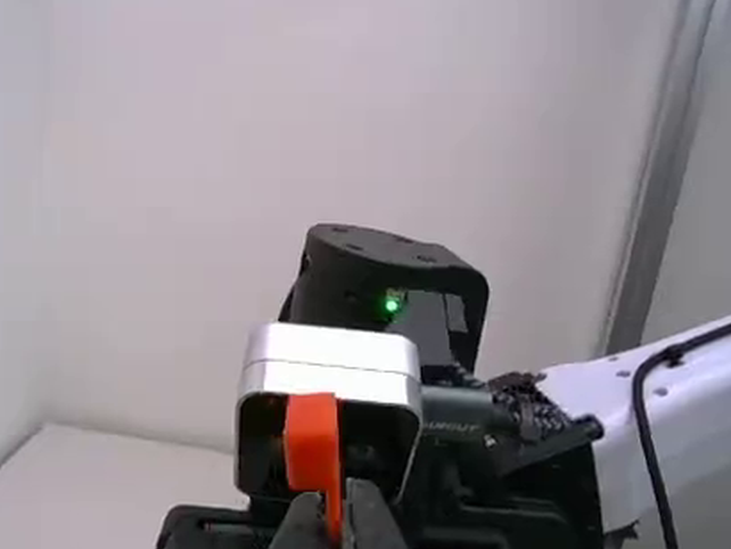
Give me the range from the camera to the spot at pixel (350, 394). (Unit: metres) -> ~0.155 m
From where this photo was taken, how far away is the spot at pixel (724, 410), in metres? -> ~0.314 m
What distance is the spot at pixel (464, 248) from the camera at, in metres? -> ~0.933 m
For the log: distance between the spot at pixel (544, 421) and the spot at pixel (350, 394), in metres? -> ~0.167 m
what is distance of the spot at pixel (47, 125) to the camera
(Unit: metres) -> ~0.917 m
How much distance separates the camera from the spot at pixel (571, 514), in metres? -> ~0.290 m
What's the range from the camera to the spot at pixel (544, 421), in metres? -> ~0.298 m
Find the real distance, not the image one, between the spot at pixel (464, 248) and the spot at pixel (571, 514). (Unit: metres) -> ~0.659 m
